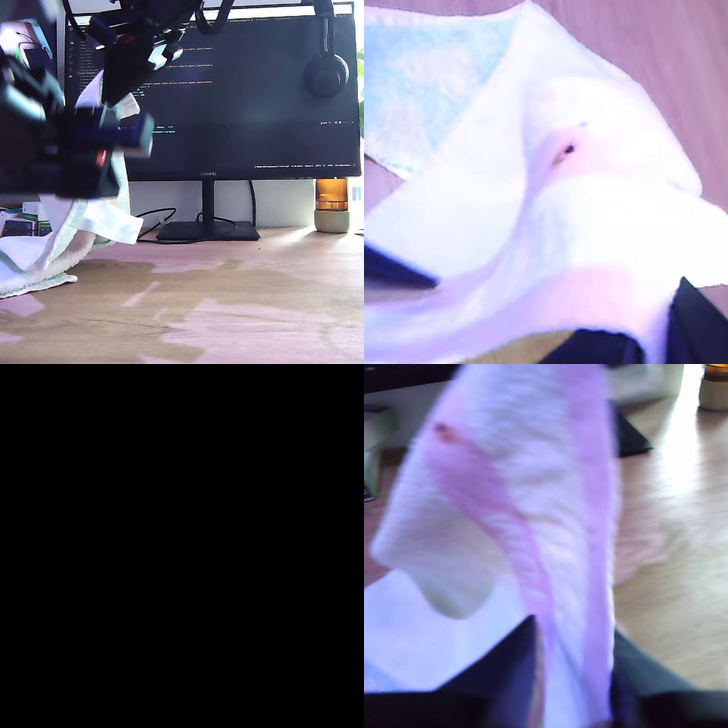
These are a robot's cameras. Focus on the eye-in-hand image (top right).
(1) Taking depth into account, what's the distance between the spot at x=625, y=59 and the spot at x=377, y=97 in cm? Just the number.
Solution: 14.7
(2) What's the depth of the spot at x=485, y=218 in this frame in cm? Just the number.
Solution: 29.8
(3) Tell me how far into the scene the spot at x=505, y=161 sits, measured from the camera. (in cm) Just the number.
Solution: 31.4
(4) distance from camera to the spot at x=677, y=347 in cm? Just the number.
Solution: 9.9
